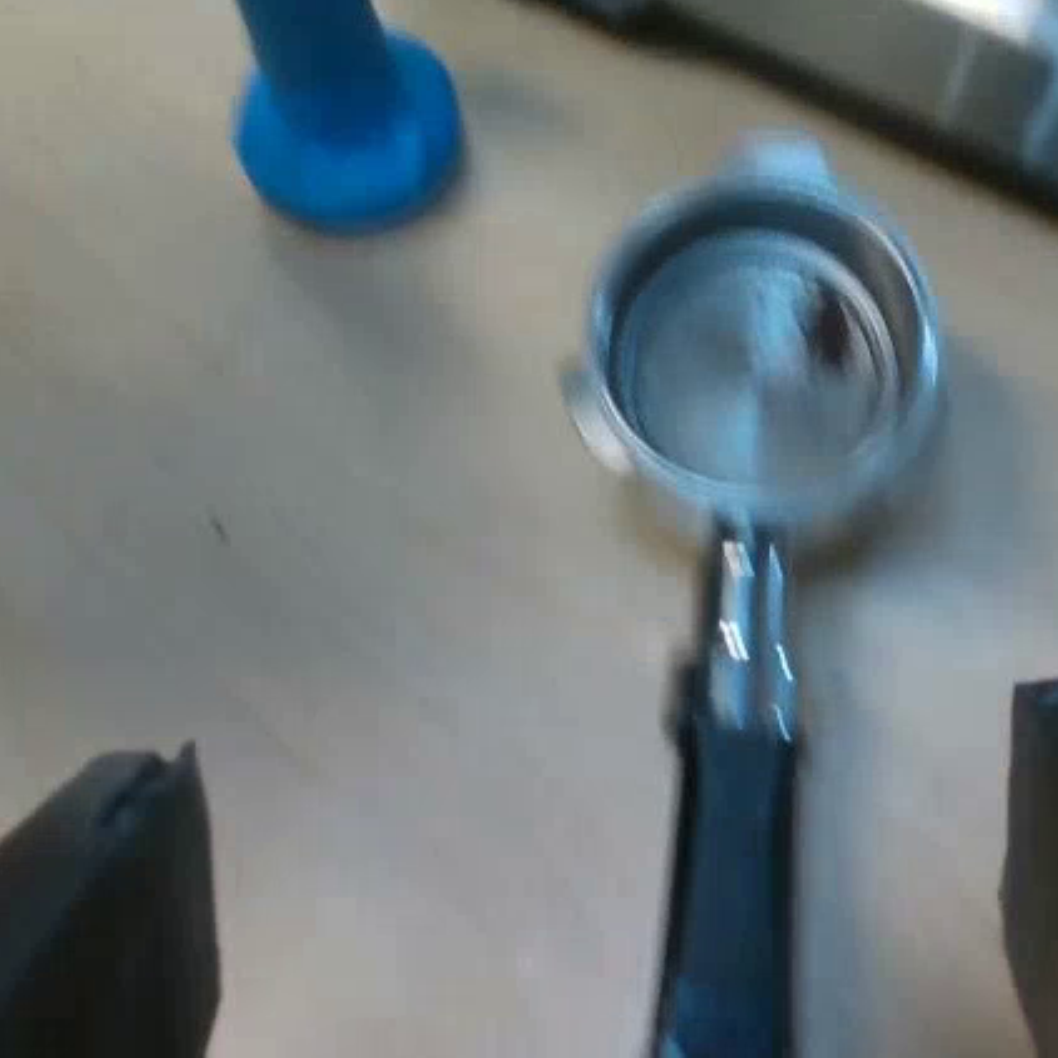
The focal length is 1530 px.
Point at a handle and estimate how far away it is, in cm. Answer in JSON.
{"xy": [725, 956], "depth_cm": 25.1}
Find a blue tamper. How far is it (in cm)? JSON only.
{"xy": [347, 136], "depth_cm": 32.7}
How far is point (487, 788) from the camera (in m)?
0.295
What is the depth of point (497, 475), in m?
0.320
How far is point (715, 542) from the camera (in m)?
0.271
